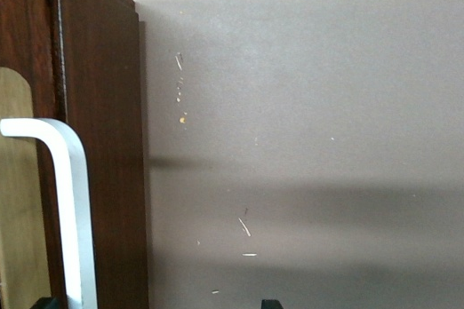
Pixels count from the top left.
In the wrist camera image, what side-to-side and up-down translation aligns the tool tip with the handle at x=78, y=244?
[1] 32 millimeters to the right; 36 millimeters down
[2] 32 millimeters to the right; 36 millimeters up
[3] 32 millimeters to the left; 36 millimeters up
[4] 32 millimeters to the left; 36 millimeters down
3
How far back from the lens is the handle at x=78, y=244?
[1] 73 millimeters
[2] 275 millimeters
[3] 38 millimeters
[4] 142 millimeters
4
